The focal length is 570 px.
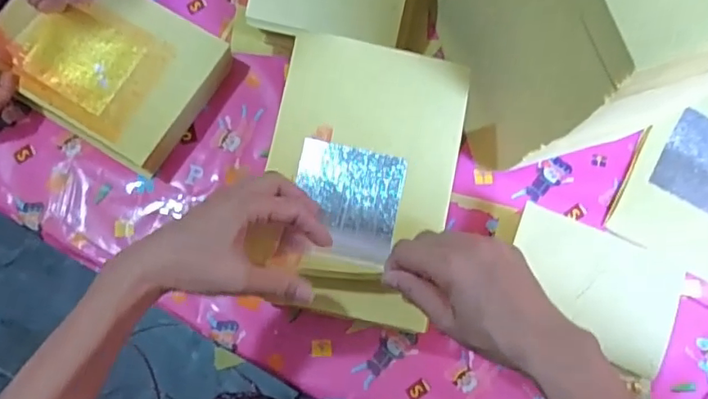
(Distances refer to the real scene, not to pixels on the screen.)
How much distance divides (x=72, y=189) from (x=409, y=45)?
41.3 centimetres

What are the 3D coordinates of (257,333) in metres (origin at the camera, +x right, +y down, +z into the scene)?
(-0.102, 0.141, 0.604)

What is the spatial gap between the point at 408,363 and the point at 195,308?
0.753 ft

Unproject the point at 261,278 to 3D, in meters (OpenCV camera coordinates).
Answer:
(-0.065, 0.055, 0.398)

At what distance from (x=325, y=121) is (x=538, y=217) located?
235mm

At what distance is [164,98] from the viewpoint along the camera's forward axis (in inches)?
23.62

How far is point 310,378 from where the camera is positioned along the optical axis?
1.963ft

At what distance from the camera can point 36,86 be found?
603 millimetres

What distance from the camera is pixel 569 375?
1.142 feet

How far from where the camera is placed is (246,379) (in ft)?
4.296

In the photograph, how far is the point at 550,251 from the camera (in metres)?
0.560

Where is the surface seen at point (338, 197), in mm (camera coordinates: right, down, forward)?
(-13, -2, 494)

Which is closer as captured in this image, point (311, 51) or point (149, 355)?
point (311, 51)

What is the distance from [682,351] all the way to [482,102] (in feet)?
1.111

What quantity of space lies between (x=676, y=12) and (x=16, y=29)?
62.0 cm

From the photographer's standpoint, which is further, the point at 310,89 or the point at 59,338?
the point at 310,89

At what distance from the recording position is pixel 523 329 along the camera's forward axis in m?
0.361

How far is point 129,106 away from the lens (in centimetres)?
60.2

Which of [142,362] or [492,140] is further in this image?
[142,362]

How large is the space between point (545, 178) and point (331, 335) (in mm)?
297

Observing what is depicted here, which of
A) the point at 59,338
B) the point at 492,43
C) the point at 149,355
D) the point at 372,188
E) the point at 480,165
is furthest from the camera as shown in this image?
the point at 149,355

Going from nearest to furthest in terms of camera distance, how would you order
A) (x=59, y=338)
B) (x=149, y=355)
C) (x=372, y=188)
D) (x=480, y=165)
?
1. (x=59, y=338)
2. (x=372, y=188)
3. (x=480, y=165)
4. (x=149, y=355)

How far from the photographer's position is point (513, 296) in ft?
1.206
